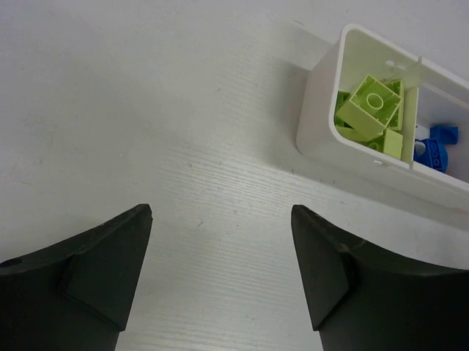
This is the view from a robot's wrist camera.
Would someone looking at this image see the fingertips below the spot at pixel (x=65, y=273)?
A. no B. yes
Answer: A.
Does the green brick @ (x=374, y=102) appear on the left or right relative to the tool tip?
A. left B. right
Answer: B.
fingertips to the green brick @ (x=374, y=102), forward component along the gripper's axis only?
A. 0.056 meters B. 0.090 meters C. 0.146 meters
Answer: B.
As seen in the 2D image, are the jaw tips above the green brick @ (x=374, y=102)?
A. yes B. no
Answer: B.
